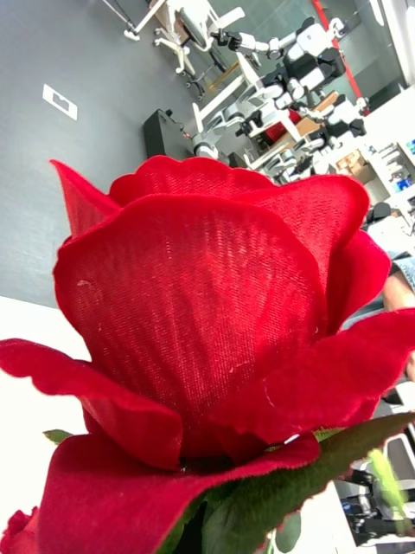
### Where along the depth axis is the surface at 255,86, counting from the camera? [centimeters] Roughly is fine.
approx. 242 cm

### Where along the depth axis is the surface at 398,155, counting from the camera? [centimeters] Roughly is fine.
approx. 514 cm

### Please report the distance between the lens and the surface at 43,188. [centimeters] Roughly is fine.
approx. 166 cm

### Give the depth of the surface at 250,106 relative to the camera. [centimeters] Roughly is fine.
approx. 244 cm

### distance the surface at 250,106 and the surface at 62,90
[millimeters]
approx. 1269 mm

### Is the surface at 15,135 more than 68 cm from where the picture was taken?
yes

